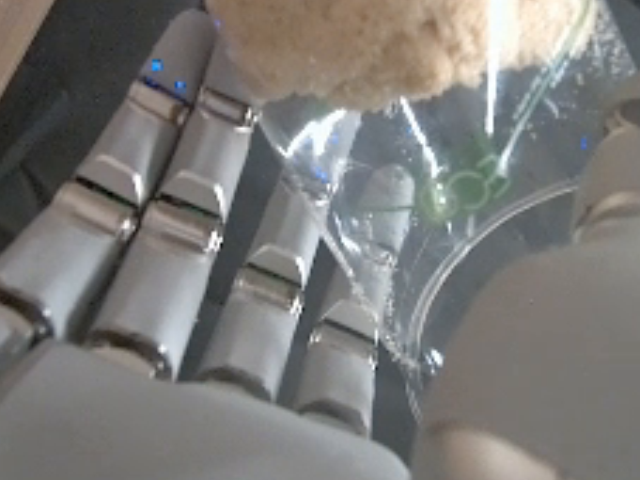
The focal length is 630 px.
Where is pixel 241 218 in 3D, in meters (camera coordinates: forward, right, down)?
(0.484, -0.062, -0.015)

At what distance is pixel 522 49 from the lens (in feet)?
0.331

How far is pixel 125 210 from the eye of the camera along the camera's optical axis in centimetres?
11.5

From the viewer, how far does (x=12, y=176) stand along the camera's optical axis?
439 mm

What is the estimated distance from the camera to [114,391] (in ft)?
0.228

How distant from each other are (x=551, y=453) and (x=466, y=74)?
6.3 cm

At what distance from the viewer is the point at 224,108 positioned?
132 millimetres

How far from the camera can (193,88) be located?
133 mm

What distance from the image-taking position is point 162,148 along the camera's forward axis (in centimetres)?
12.5

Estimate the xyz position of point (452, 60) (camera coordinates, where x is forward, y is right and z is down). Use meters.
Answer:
(0.096, 0.020, -0.025)

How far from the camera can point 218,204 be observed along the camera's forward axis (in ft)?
0.411

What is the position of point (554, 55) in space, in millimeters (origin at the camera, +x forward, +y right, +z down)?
(104, 38, -28)

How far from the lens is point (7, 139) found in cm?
43.6
